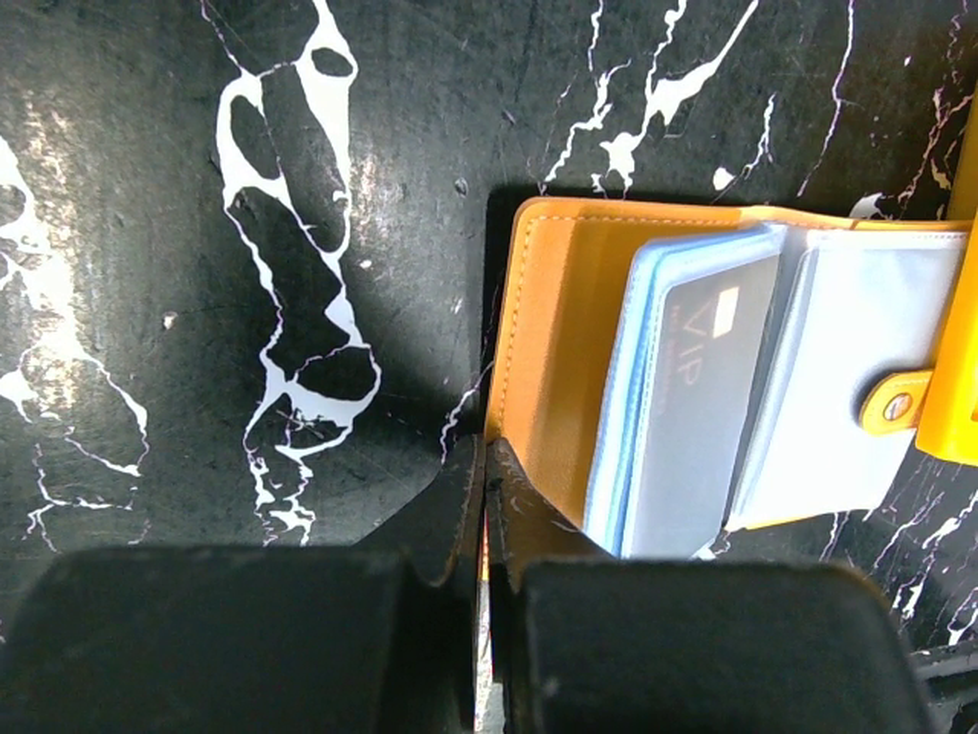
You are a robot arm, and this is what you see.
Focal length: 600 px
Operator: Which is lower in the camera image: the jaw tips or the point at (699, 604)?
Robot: In the camera image, the point at (699, 604) appears lower than the jaw tips.
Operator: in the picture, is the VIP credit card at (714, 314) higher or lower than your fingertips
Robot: In the picture, the VIP credit card at (714, 314) appears higher than the fingertips.
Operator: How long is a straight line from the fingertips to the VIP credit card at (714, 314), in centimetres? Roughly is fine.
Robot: I'd put it at 6 centimetres.
